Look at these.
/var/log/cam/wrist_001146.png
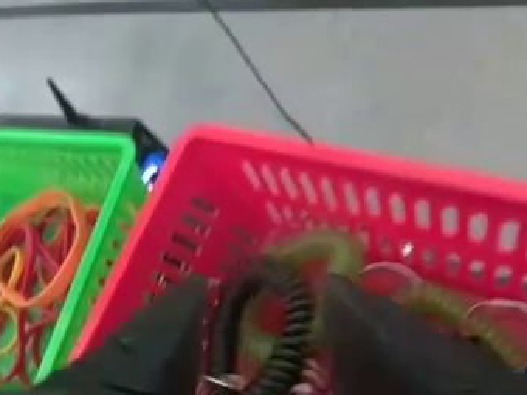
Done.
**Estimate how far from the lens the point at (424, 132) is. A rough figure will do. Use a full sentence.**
In camera coordinates, the point at (424, 132) has a depth of 126cm.

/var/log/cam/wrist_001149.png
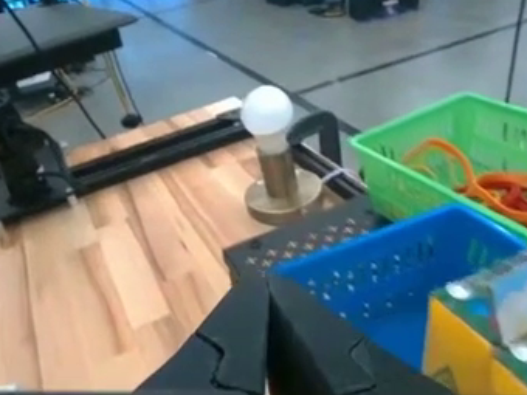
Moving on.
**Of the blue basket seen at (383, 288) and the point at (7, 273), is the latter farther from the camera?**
Yes

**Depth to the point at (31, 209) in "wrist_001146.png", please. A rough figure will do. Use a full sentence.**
The point at (31, 209) in "wrist_001146.png" is at a depth of 23cm.

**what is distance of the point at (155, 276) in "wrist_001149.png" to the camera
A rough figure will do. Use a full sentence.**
The estimated depth of the point at (155, 276) in "wrist_001149.png" from the camera is 55cm.

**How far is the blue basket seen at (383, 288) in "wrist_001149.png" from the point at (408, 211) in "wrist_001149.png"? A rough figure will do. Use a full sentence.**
The blue basket seen at (383, 288) in "wrist_001149.png" and the point at (408, 211) in "wrist_001149.png" sit about 7cm from each other.

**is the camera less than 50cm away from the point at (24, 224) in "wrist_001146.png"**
Yes

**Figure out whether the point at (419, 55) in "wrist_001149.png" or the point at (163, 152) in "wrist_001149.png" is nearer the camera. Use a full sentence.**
Between the point at (163, 152) in "wrist_001149.png" and the point at (419, 55) in "wrist_001149.png", the one more in the foreground is the point at (163, 152) in "wrist_001149.png".

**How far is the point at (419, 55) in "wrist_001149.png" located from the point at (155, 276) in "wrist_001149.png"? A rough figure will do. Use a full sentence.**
The distance from the point at (419, 55) in "wrist_001149.png" to the point at (155, 276) in "wrist_001149.png" is 330cm.

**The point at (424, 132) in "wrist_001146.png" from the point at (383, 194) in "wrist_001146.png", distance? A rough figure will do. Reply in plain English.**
Straight-line distance, the point at (424, 132) in "wrist_001146.png" to the point at (383, 194) in "wrist_001146.png": 118cm.

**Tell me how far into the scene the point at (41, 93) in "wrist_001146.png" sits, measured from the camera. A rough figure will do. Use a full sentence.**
The depth of the point at (41, 93) in "wrist_001146.png" is 196cm.

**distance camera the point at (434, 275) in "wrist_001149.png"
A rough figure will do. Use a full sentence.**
Relative to the camera, the point at (434, 275) in "wrist_001149.png" sits at a depth of 27cm.

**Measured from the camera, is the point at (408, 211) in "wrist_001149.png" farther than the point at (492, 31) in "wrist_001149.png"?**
No

